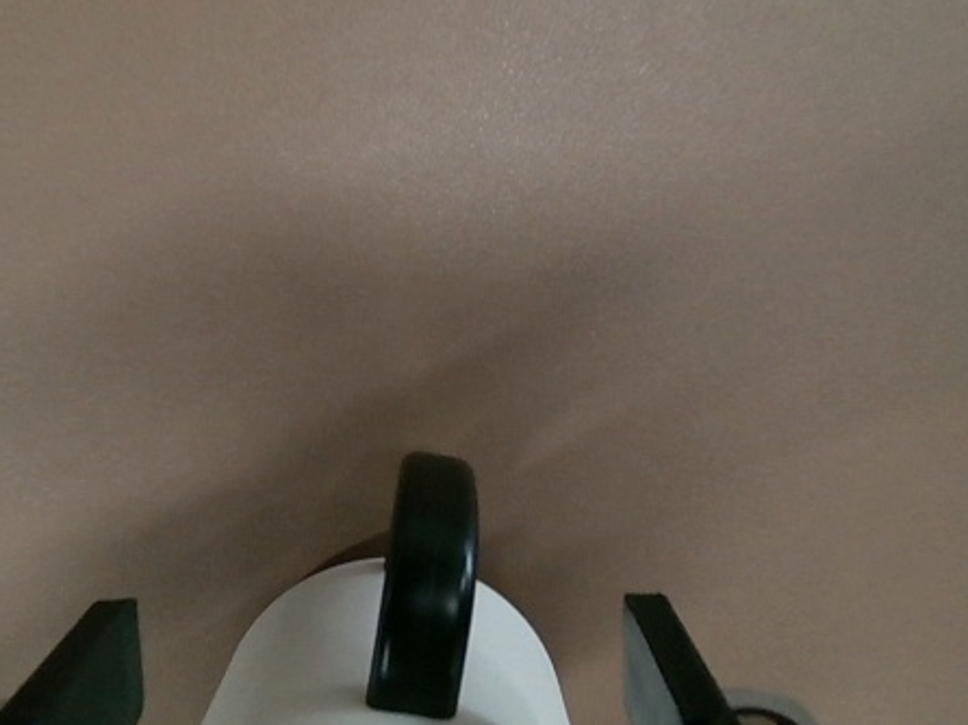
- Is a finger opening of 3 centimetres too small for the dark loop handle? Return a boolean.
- false
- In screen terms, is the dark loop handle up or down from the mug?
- up
